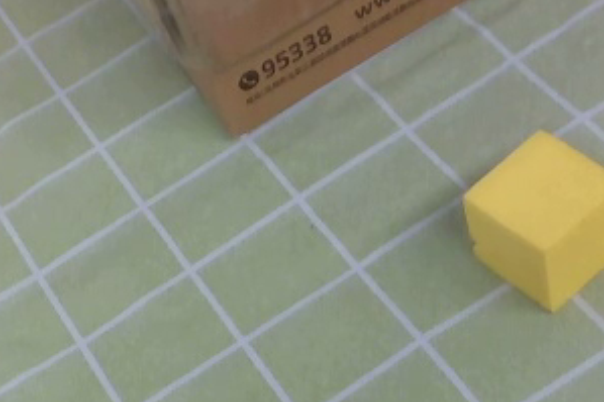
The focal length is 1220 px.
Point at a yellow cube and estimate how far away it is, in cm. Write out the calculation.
Location: (548, 213)
Edge pixels: (492, 270), (601, 168)
Size in pixels = sqrt((601 - 492)^2 + (270 - 168)^2) = 149 px
Real size ≈ 4.9 cm
Depth = focal length * real size / size in pixels = 1220 * 4.9 / 149 = 40.1 cm
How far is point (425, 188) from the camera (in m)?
0.443
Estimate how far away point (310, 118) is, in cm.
47.6
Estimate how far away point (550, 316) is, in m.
0.402
